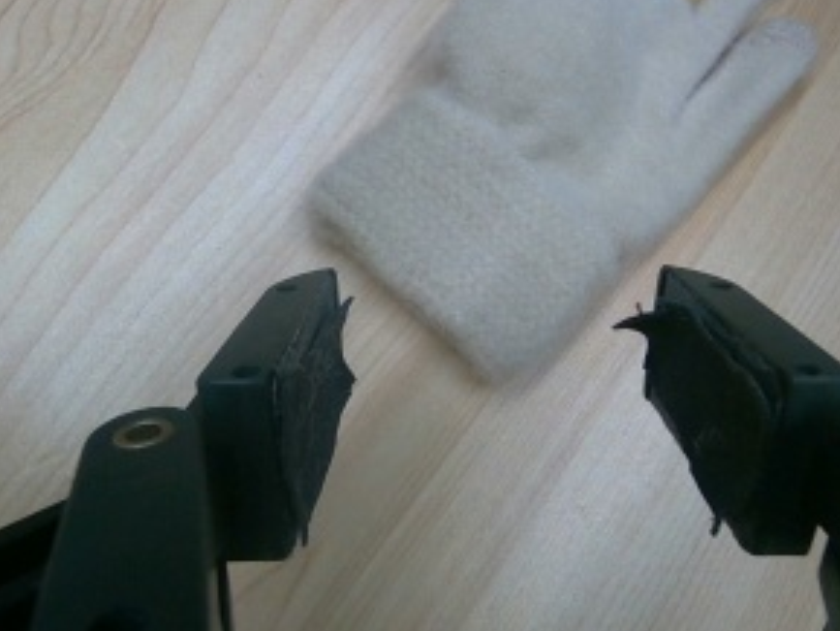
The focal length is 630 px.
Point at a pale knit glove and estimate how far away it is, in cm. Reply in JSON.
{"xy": [527, 175], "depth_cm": 16.8}
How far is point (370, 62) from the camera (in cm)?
19.0
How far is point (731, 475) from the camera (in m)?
0.08
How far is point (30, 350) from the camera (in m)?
0.15
